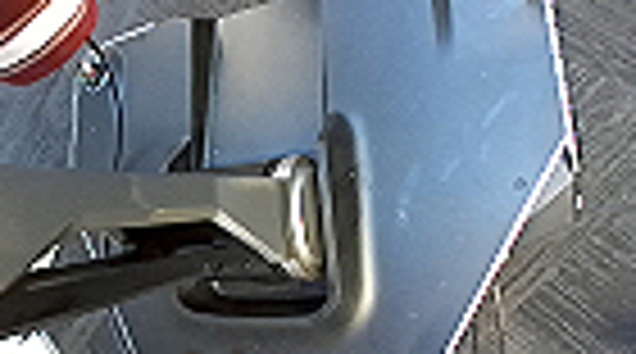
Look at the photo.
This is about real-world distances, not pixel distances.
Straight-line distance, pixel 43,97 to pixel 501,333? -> Estimated: 120.2 cm.
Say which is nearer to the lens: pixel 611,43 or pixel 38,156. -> Closer: pixel 611,43
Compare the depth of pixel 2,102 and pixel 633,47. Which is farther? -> Pixel 2,102 is the farther one.
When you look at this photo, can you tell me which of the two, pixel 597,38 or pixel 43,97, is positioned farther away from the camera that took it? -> Pixel 43,97, by depth.
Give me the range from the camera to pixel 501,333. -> I'd say 62.6 cm.
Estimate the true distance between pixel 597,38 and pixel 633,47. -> I get 5.0 cm.
